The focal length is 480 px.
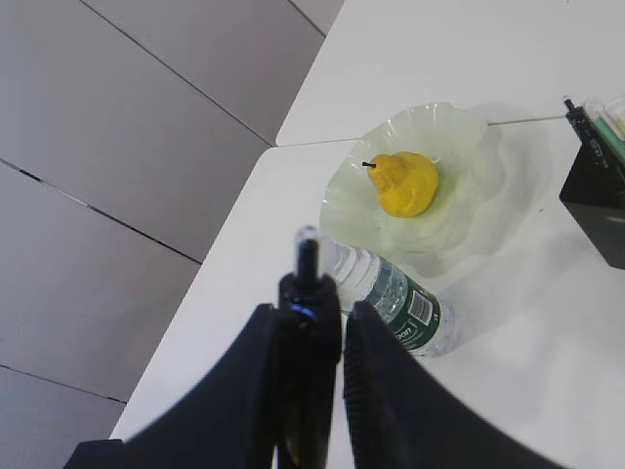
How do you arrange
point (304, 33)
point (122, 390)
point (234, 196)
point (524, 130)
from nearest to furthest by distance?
point (524, 130) → point (122, 390) → point (234, 196) → point (304, 33)

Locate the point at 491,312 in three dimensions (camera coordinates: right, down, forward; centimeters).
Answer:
(15.9, 8.7, 43.3)

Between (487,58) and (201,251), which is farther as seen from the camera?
(201,251)

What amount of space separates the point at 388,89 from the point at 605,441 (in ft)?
1.802

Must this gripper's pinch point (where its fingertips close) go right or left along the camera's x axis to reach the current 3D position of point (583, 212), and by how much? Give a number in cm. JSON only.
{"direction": "right", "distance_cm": 18.1}

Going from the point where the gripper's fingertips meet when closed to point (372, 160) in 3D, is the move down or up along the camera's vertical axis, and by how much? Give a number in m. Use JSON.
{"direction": "up", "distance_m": 0.085}

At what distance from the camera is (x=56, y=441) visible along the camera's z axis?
118.2 cm

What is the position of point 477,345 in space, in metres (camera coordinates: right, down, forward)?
(0.144, 0.115, 0.427)

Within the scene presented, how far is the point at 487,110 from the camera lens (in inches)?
22.39

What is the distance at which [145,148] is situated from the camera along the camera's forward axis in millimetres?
1262

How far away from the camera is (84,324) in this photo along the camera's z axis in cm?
119.7

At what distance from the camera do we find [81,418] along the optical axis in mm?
1214

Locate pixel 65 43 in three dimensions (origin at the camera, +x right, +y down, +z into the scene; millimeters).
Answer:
(-587, -407, 1140)

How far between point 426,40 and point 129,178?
83.7 centimetres

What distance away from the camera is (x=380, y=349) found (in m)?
0.092

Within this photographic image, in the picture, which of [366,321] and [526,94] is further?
[526,94]

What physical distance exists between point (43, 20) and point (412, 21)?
2.812ft

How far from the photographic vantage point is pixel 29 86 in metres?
1.100

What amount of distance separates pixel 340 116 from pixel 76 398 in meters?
0.974

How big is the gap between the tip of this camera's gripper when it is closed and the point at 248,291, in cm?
61.7

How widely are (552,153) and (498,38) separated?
0.731ft

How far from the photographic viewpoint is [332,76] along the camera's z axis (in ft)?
2.931

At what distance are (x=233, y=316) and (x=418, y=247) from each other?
32.6 centimetres

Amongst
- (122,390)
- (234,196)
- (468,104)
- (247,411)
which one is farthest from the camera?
(234,196)

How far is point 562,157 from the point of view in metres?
0.464

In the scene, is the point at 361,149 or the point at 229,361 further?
the point at 361,149

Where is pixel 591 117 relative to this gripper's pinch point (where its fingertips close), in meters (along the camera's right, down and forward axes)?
(0.190, -0.092, 0.208)
